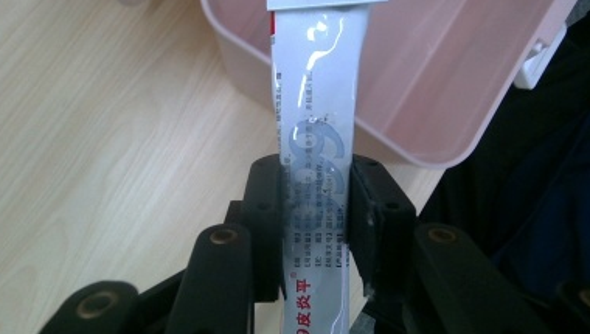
Find the depth of the spot at pixel (x=553, y=180). Reply in plain English.
=> Seen from the camera, the spot at pixel (x=553, y=180) lies at a depth of 36 cm.
So how far away from us is the spot at pixel (x=208, y=67) in this picture? Reply in plain English.
=> The distance between the lens and the spot at pixel (x=208, y=67) is 28 cm.
How far into the scene is the box at pixel (x=433, y=75), counting from the camera? Reply in plain English.
=> Measured from the camera, the box at pixel (x=433, y=75) is 29 cm away.
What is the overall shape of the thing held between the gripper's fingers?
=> Long, narrow and flattened
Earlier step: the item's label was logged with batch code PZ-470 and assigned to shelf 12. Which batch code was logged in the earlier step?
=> The batch code logged was PZ-470.
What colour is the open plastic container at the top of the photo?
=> Pale pink
The spot at pixel (x=48, y=240) or the spot at pixel (x=334, y=292), which one's closer? Reply in plain English.
=> The nearer to the camera, of the spot at pixel (x=334, y=292) and the spot at pixel (x=48, y=240), is the spot at pixel (x=334, y=292).
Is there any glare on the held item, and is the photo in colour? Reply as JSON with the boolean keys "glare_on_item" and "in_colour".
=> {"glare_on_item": true, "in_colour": true}
